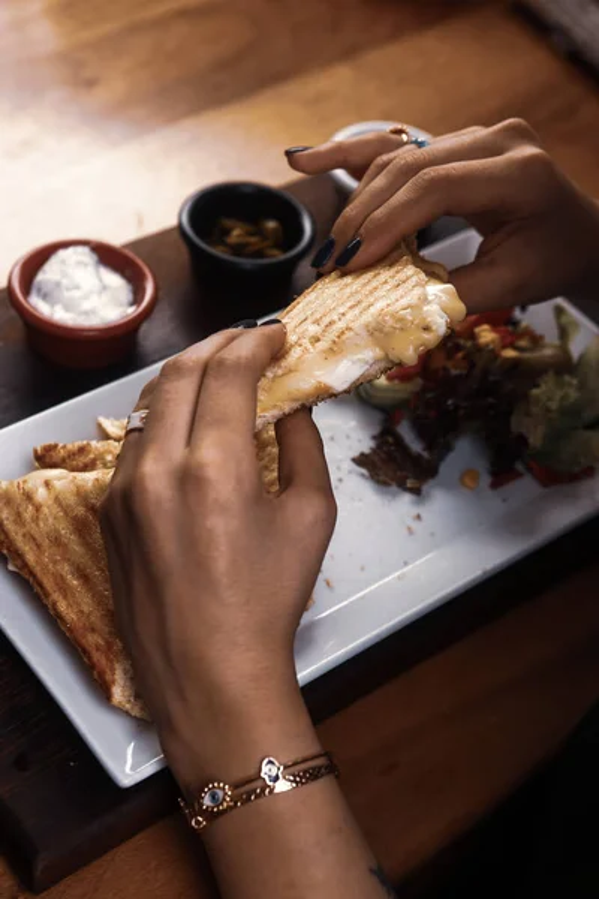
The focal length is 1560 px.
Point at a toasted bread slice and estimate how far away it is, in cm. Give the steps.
Position in the image: (358, 330)
Edges: (258, 396), (445, 273)
Span in pixels = √((445 - 258)² + (396 - 273)²) = 224 px
Physical span ≈ 9.7 cm
Distance from the camera = focal length × physical span / span in pixels = 1560 × 9.7 / 224 = 67.6 cm
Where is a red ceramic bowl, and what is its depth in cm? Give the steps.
Position in the image: (83, 336)
Edges: (15, 309), (153, 307)
Span in pixels = √((153 - 15)² + (309 - 307)²) = 138 px
Physical span ≈ 7.0 cm
Distance from the camera = focal length × physical span / span in pixels = 1560 × 7.0 / 138 = 79.1 cm
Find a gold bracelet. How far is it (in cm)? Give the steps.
Position in the image: (256, 787)
Edges: (183, 812), (331, 758)
Span in pixels = √((331 - 183)² + (812 - 758)²) = 158 px
Physical span ≈ 5.7 cm
Distance from the camera = focal length × physical span / span in pixels = 1560 × 5.7 / 158 = 56.3 cm
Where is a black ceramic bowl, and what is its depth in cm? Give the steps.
Position in the image: (247, 212)
Edges: (178, 224), (313, 235)
Span in pixels = √((313 - 178)² + (235 - 224)²) = 135 px
Physical span ≈ 7.5 cm
Distance from the camera = focal length × physical span / span in pixels = 1560 × 7.5 / 135 = 86.7 cm
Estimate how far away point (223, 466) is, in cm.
57.4
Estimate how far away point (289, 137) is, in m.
1.027
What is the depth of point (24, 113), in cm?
100.6
